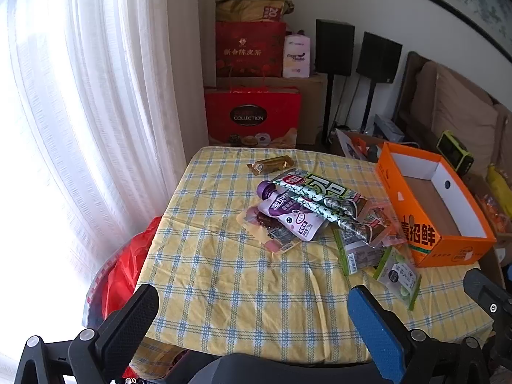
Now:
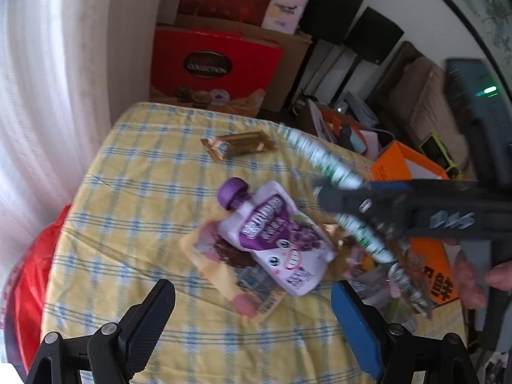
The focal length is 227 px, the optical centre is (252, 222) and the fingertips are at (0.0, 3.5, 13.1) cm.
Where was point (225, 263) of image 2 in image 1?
[262, 226]
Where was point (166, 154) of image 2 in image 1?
[225, 175]
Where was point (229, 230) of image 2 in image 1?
[264, 208]
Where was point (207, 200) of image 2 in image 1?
[252, 197]
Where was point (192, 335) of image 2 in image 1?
[239, 263]
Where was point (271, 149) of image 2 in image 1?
[293, 165]
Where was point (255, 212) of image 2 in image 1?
[279, 197]
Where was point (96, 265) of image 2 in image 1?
[184, 232]
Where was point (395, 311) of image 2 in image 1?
[388, 257]
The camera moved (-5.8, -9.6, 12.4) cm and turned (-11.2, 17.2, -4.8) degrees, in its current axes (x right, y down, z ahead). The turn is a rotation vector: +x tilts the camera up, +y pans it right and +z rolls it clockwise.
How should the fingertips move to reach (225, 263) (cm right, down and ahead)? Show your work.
In image 1: (262, 226)
Lens distortion: small
With the camera's turn undone = (262, 226) rotated by (11.2, -17.2, 4.8) degrees = (194, 178)
Disparity in y = 178 − 263 = -85 px
Pixels from centre = 178 − 222 = -44 px
Depth = (focal length × move down − pixels from centre × move ahead) ÷ disparity = (227 × (-9.6) − (-44) × 12.4) ÷ (-85) = (-2179.2 − (-545.6)) ÷ (-85) = -1633.6 ÷ (-85) = 19.2 cm
Right of the camera = (x − centre x) × depth ÷ focal length = (225 − 252) × 19.2 ÷ 227 = -2.3 cm
Down from the camera = (y − centre y) × depth ÷ focal length = (263 − 222) × 19.2 ÷ 227 = 3.5 cm
From the fingertips = (right, down, depth) − fingertips = (-2.3, 3.5, 19.2) − (0.0, 3.5, 13.1) = (-2.3, 0.0, 6.1) cm
Between the fingers? no
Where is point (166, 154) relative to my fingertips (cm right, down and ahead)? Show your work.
In image 1: (225, 175)
Lens distortion: too large to triangulate
Depth ≈ 23.8 cm
Right of the camera ≈ -9.9 cm
Down from the camera ≈ -7.8 cm
From the fingertips = (right, down, depth) − fingertips = (-9.9, -7.8, 23.8) − (0.0, 3.5, 13.1) = (-9.9, -11.3, 10.7) cm
Between the fingers? no
